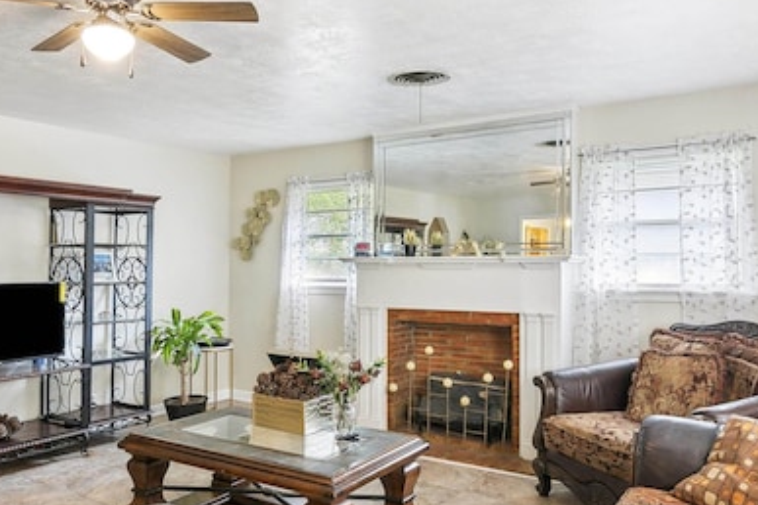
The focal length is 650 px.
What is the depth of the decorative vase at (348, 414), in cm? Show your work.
Edge pixels: (345, 393), (348, 441)
True size: about 23.4 cm
Size in pixels = sqrt((348 - 345)^2 + (441 - 393)^2) = 48 px
Distance = focal length * true size / size in pixels = 650 * 23.4 / 48 = 316.9 cm
